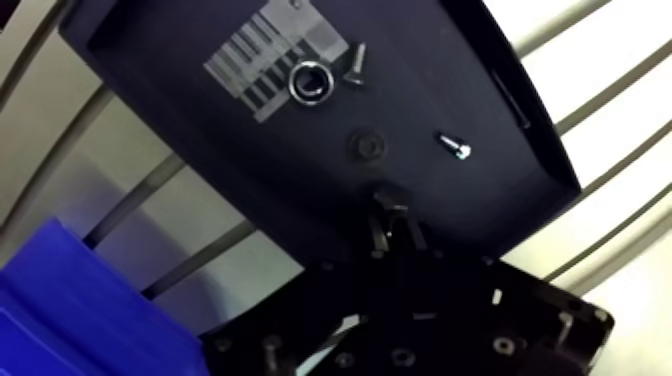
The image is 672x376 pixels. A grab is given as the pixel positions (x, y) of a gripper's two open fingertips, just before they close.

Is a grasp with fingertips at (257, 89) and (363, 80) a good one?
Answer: No

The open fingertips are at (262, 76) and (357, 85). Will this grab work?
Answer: No

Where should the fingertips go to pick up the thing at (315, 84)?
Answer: [[276, 137], [349, 16]]

